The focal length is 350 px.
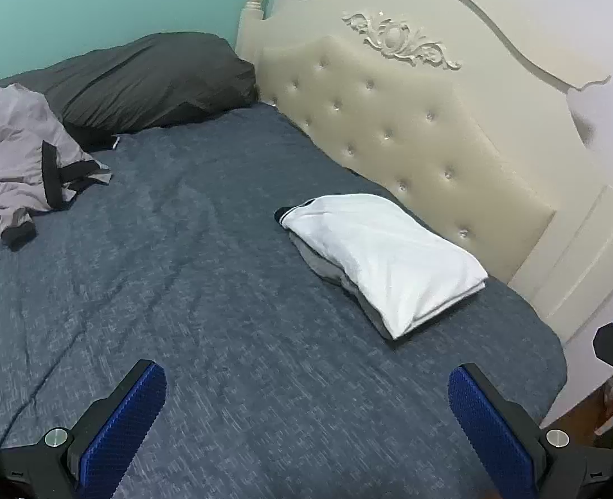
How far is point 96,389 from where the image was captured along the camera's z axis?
1.179 ft

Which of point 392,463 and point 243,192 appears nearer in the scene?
point 392,463

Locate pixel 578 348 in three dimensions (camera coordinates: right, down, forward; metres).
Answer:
(0.597, 0.211, 0.563)

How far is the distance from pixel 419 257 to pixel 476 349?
0.185 m

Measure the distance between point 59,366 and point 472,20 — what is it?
938 millimetres

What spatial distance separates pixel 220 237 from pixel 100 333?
0.953 feet

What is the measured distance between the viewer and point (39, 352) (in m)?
0.362

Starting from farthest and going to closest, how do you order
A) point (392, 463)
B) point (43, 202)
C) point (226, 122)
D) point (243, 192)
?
point (226, 122)
point (243, 192)
point (43, 202)
point (392, 463)

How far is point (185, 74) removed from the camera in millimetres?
897

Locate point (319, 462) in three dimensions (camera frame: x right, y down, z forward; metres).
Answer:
(0.015, 0.249, 0.352)

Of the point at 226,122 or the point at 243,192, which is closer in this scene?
the point at 243,192

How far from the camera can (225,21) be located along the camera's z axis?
108.0cm

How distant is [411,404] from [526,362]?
0.251 metres

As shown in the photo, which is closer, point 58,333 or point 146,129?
point 58,333

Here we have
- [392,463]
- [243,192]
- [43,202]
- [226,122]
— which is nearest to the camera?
[392,463]

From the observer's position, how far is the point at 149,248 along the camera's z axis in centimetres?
57.6

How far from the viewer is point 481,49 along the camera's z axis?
55.3 centimetres

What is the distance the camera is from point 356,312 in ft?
1.811

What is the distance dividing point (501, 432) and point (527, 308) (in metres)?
0.661

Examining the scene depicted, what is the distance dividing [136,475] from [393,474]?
302 mm

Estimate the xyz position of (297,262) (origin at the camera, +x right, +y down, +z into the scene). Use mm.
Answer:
(-16, 24, 625)

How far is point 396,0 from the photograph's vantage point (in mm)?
648

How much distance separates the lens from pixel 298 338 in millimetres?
498
